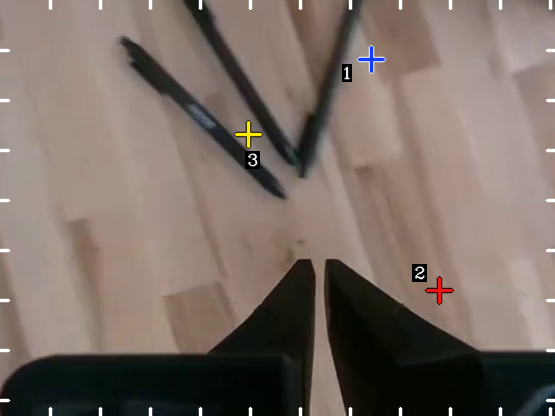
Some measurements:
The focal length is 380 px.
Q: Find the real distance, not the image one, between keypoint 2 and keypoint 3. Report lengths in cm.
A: 15.8 cm
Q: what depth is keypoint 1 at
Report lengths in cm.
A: 24.3 cm
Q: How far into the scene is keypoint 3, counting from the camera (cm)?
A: 24.0 cm
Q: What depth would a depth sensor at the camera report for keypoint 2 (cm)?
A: 23.6 cm
